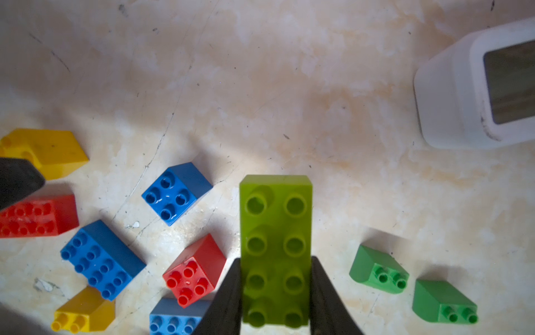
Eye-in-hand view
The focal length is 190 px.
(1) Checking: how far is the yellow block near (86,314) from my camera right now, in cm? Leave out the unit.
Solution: 16.7
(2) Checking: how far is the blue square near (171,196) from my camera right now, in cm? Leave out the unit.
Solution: 14.3
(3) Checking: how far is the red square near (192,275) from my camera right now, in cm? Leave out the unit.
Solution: 14.6
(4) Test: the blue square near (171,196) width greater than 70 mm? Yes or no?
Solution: no
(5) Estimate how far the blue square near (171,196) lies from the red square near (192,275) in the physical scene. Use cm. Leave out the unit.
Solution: 6.0
